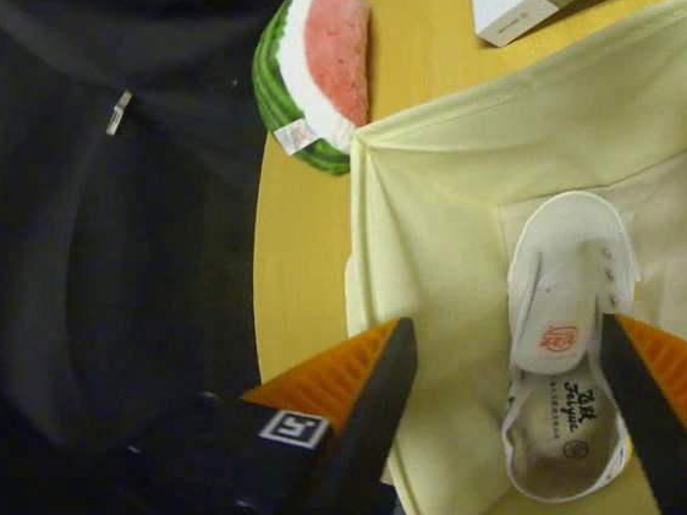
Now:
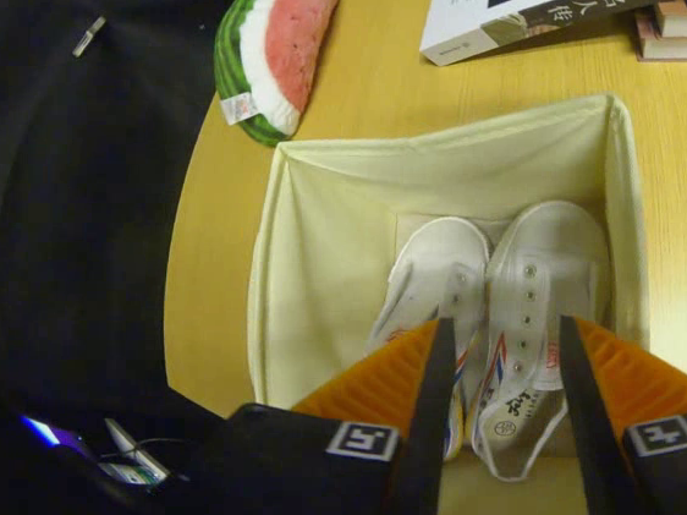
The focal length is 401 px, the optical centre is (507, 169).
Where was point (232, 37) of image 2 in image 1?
[270, 66]
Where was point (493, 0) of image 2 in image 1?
out of view
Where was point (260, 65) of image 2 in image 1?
[308, 86]
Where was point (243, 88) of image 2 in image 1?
[295, 115]
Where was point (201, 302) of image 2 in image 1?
[297, 354]
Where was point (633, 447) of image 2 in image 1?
on the gripper
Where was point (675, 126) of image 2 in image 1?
out of view
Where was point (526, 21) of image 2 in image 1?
out of view
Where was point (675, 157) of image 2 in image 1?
out of view
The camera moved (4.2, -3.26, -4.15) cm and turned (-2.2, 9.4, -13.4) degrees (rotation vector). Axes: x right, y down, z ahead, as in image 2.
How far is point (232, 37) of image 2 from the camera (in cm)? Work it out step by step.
Same point in image 1: (270, 66)
Lens distortion: too large to triangulate
Depth ≈ 36.7 cm
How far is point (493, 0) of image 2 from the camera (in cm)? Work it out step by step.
Same point in image 1: out of view, so can't triangulate
Depth ≈ 36.4 cm
